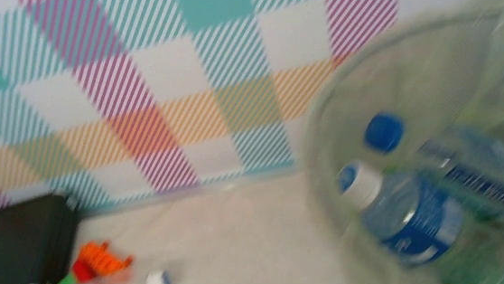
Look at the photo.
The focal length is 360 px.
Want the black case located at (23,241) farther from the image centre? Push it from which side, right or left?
right
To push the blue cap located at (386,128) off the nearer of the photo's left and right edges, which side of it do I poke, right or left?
left
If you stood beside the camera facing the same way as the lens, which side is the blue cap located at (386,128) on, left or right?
right
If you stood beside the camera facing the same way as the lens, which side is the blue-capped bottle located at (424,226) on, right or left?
right
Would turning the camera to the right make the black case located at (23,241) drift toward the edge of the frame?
yes
